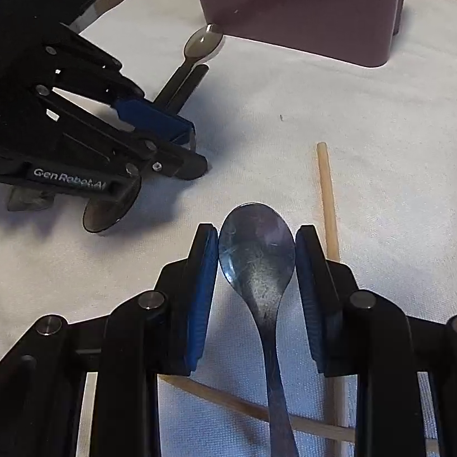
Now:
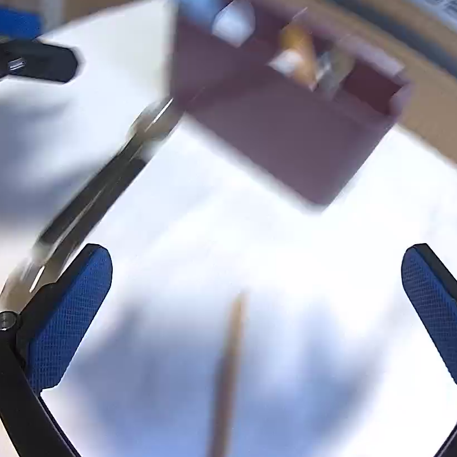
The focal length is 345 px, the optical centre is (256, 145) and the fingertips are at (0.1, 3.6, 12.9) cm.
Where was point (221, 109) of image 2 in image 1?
[259, 19]
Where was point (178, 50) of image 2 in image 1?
out of view
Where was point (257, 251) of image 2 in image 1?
[326, 112]
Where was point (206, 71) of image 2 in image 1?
out of view
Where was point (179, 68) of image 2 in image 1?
out of view
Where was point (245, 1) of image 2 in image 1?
out of view
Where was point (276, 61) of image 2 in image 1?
out of view
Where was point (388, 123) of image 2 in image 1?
out of view
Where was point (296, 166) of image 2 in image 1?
[340, 30]
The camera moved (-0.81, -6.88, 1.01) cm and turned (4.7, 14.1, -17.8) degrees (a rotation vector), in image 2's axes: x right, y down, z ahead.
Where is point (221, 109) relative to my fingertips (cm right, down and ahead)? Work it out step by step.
In image 1: (259, 19)
Lens distortion: too large to triangulate
Estimated depth ≈ 26.1 cm
Right of the camera = (x − centre x) × depth ÷ focal length = (221 − 256) × 26.1 ÷ 345 = -2.6 cm
Down from the camera = (y − centre y) × depth ÷ focal length = (109 − 145) × 26.1 ÷ 345 = -2.7 cm
From the fingertips = (right, down, depth) − fingertips = (-2.6, -2.7, 26.1) − (0.1, 3.6, 12.9) = (-2.7, -6.3, 13.2) cm
Between the fingers? no
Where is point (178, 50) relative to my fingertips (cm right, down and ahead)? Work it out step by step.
In image 1: out of view, so can't triangulate
Estimated depth ≈ 25.3 cm
Right of the camera ≈ -6.0 cm
Down from the camera ≈ -7.3 cm
From the fingertips = (right, down, depth) − fingertips = (-6.0, -7.3, 25.3) − (0.1, 3.6, 12.9) = (-6.1, -10.9, 12.4) cm
Between the fingers? no
